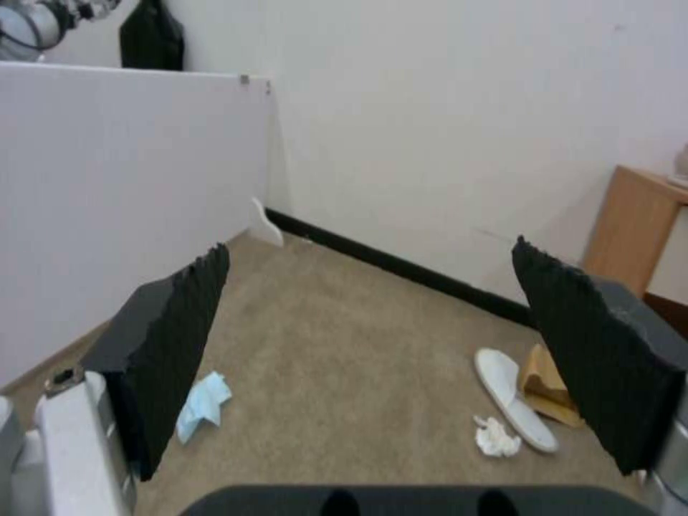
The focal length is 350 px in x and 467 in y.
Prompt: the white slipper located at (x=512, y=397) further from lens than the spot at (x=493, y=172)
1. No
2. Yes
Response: 1

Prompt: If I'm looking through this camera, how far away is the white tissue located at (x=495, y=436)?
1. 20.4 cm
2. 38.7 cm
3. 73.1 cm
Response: 3

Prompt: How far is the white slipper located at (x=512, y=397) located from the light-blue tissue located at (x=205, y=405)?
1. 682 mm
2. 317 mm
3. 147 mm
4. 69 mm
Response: 1

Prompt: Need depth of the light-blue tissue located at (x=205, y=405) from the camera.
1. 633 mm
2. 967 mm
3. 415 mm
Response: 1

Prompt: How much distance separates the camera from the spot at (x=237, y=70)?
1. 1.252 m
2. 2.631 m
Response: 1

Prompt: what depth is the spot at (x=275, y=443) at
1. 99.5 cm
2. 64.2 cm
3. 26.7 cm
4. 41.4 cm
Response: 2

